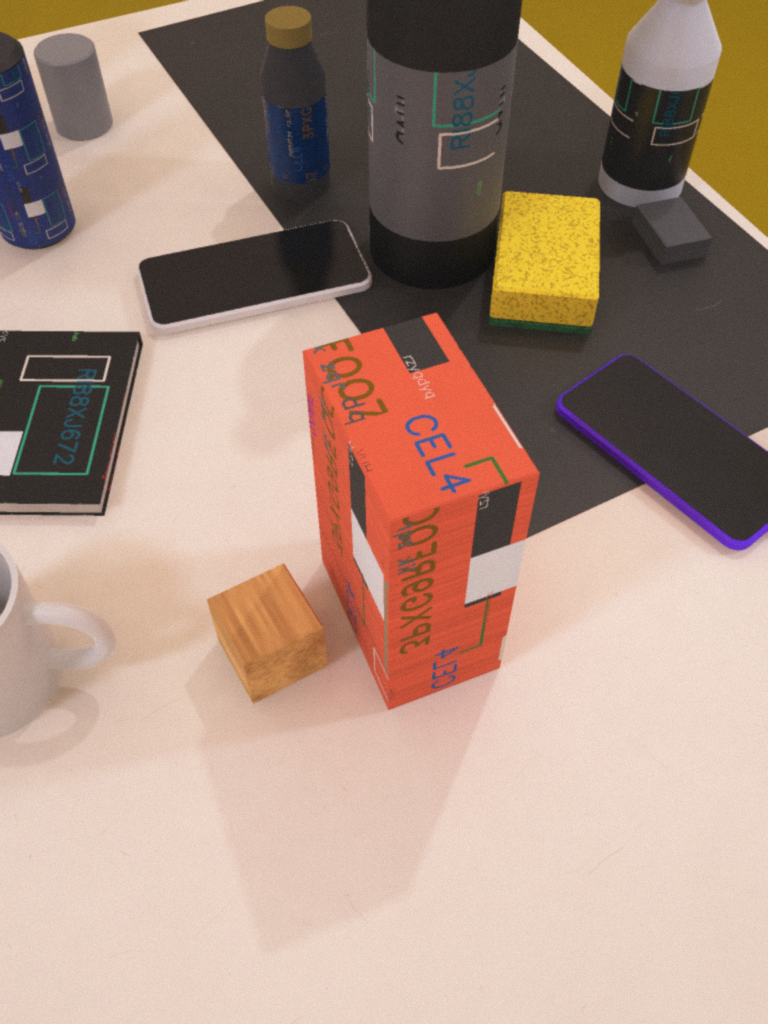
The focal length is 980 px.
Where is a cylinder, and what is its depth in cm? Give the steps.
Pixel: (74, 86)
Edge pixels: (46, 94), (102, 78)
Size in pixels = √((102 − 46)² + (94 − 78)²) = 58 px
Physical size ≈ 4.4 cm
Distance = focal length × physical size ÷ size in pixels = 980 × 4.4 ÷ 58 = 74.3 cm
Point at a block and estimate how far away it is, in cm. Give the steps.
Pixel: (671, 231)
Edge pixels: (648, 246), (694, 215)
Size in pixels = √((694 − 648)² + (246 − 215)²) = 55 px
Physical size ≈ 3.9 cm
Distance = focal length × physical size ÷ size in pixels = 980 × 3.9 ÷ 55 = 69.5 cm
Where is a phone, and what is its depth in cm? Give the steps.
Pixel: (251, 276)
Edge pixels: (144, 298), (360, 252)
Size in pixels = √((360 − 144)² + (298 − 252)²) = 221 px
Physical size ≈ 15.0 cm
Distance = focal length × physical size ÷ size in pixels = 980 × 15.0 ÷ 221 = 66.5 cm
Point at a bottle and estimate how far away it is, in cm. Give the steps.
Pixel: (295, 107)
Edge pixels: (263, 106), (326, 100)
Size in pixels = √((326 − 263)² + (106 − 100)²) = 63 px
Physical size ≈ 4.3 cm
Distance = focal length × physical size ÷ size in pixels = 980 × 4.3 ÷ 63 = 66.9 cm
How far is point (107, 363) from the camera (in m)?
0.610
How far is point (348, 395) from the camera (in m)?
0.391
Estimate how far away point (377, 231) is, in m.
0.656
